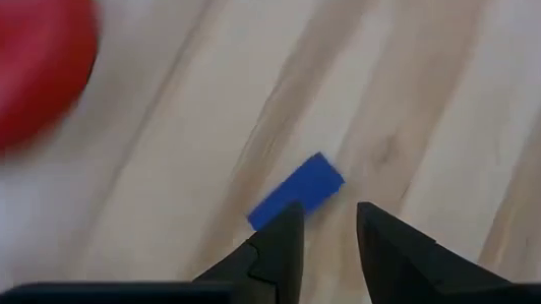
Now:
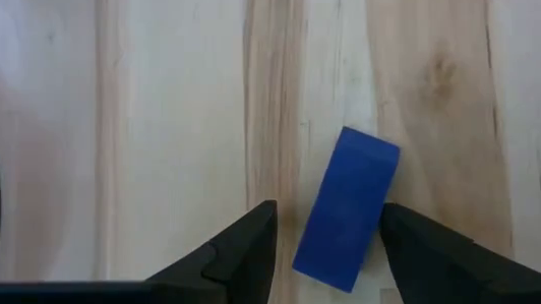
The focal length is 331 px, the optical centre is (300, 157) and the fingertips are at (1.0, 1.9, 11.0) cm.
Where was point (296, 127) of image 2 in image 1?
[287, 138]
